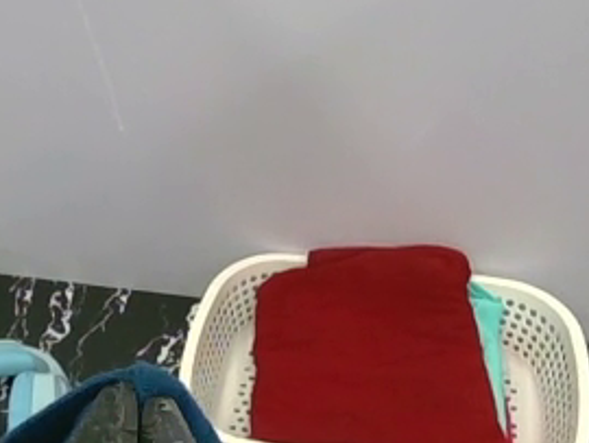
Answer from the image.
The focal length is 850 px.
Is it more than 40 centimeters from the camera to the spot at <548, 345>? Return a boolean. true
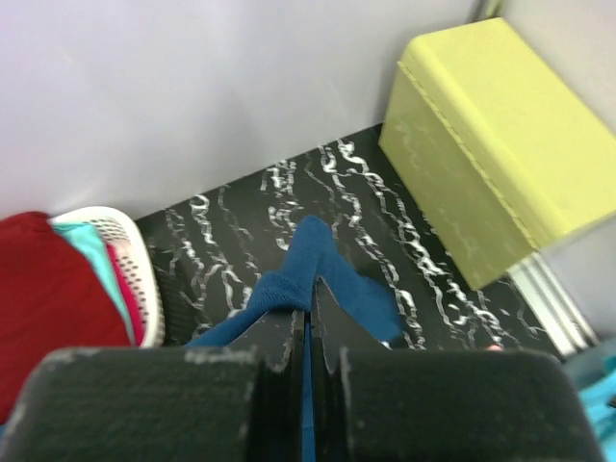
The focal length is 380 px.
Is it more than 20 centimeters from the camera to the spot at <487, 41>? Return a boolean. true
